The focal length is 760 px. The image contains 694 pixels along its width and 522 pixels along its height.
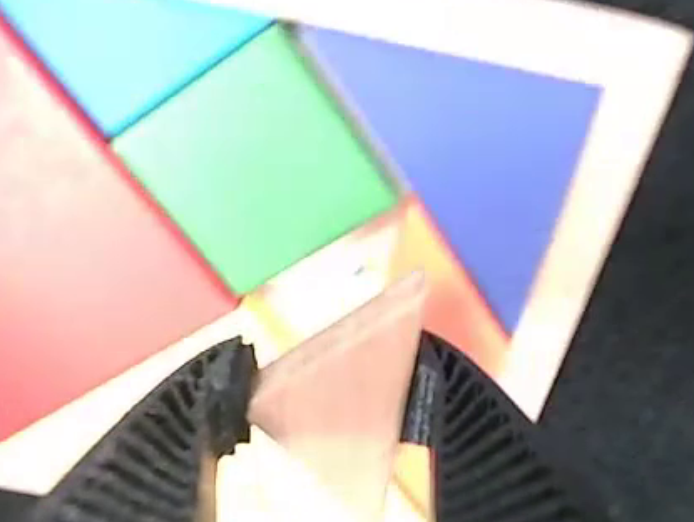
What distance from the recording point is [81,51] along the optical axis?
12.6 centimetres

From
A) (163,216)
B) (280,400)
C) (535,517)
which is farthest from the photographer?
(163,216)

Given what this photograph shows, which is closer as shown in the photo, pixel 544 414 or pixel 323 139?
pixel 323 139

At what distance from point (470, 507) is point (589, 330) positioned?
0.066m

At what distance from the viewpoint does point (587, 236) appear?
13.6 cm

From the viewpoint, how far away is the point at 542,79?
12.3cm

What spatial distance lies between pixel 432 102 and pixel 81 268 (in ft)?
0.235

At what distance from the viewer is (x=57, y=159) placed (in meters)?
0.134

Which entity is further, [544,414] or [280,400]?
[544,414]

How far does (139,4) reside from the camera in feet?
0.400

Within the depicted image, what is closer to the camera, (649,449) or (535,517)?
(535,517)

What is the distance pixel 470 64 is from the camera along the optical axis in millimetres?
123

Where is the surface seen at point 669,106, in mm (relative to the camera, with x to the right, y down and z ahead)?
(54, -26, 127)

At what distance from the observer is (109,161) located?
133mm

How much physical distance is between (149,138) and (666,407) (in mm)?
114

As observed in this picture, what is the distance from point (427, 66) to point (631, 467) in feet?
0.320

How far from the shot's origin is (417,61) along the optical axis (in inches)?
4.85

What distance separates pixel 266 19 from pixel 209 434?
0.213 ft

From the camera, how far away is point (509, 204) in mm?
134

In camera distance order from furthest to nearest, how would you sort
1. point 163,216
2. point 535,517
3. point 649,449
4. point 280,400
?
point 649,449, point 163,216, point 280,400, point 535,517

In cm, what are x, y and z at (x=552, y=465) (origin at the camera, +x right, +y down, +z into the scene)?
(2.7, 2.6, 9.8)

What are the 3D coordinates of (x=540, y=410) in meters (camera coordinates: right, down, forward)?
(0.040, 0.031, 0.157)
